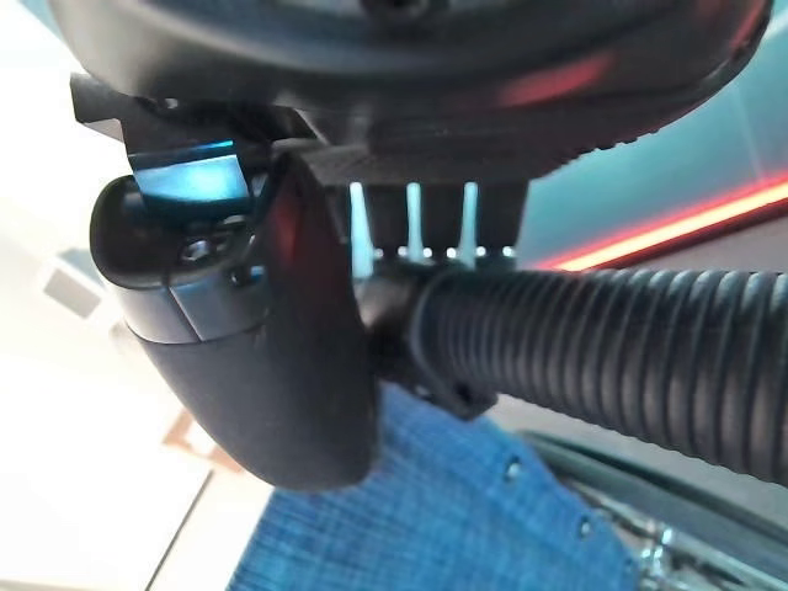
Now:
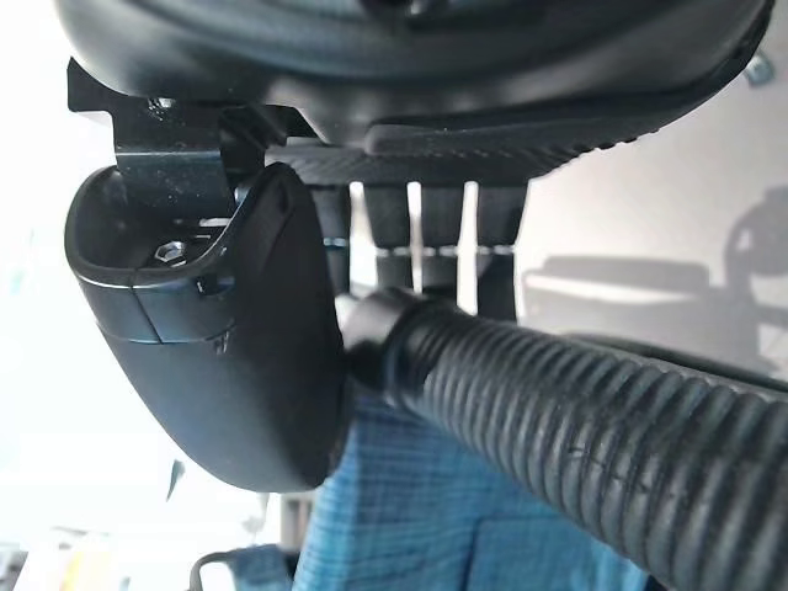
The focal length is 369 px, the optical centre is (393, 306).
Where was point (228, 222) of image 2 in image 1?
moved
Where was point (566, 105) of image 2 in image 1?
on the gripper
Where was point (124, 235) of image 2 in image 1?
on the gripper
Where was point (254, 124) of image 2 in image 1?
on the gripper
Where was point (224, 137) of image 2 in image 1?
on the gripper
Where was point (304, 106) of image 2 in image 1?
on the gripper
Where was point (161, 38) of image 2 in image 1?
on the gripper
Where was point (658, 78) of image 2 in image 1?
on the gripper
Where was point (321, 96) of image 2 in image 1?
on the gripper
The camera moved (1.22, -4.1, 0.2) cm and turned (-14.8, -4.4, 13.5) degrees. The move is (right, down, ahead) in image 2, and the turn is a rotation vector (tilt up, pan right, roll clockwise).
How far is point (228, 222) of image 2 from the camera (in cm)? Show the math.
Match in image 1: it moved, so can't triangulate
Depth by eye ≈ 5.5 cm
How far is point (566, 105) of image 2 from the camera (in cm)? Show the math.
Match in image 1: it moves with the camera, so can't triangulate
Depth by eye ≈ 5.5 cm
